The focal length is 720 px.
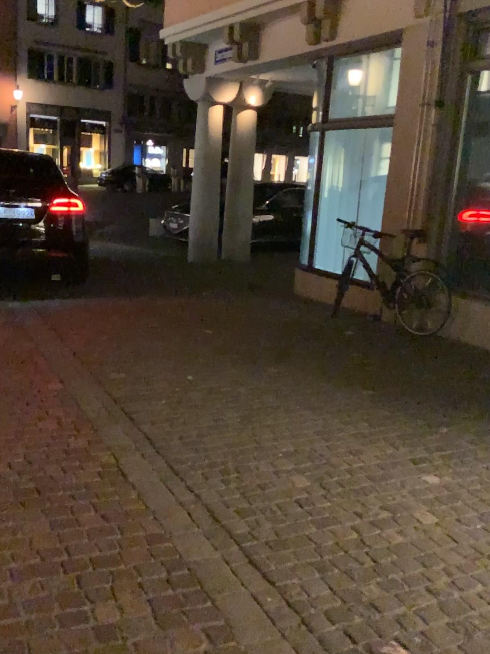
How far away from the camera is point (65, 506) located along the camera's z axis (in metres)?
3.07

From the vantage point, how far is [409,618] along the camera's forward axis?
243 cm

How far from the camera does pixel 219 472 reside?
3.56 meters

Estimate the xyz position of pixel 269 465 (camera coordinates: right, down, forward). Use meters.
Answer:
(0.13, 0.71, 3.67)

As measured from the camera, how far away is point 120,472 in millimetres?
3480

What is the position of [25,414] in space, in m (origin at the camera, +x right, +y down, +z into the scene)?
(-1.30, 0.52, 4.17)

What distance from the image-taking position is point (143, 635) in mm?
2247

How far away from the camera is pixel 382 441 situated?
13.3ft

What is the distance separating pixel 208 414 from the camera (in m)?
4.42

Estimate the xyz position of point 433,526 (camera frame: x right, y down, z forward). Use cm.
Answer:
(80, 85, 308)

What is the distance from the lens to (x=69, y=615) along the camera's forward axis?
7.56 ft

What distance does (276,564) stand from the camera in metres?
2.74
